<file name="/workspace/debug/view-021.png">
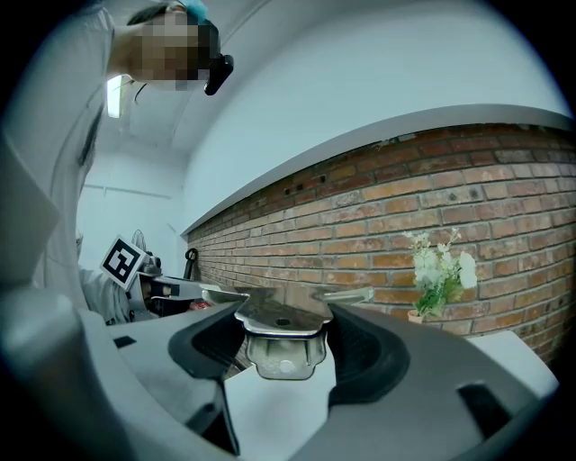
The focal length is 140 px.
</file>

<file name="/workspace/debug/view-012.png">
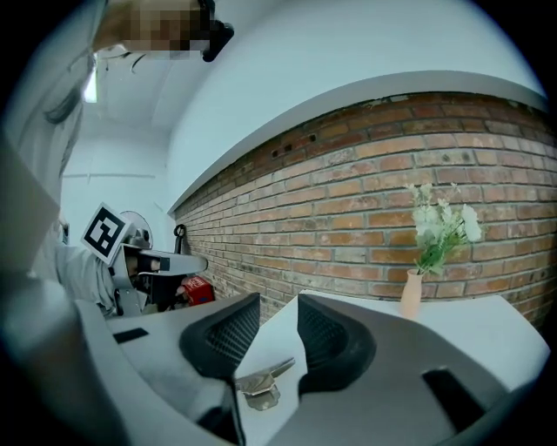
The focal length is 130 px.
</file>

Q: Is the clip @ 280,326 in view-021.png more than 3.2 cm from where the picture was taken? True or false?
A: True
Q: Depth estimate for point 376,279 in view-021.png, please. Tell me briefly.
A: About 38.7 cm.
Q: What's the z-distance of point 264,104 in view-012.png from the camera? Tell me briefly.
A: Around 41.6 cm.
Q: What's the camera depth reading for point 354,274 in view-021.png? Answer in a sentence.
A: It's 43.7 cm away.
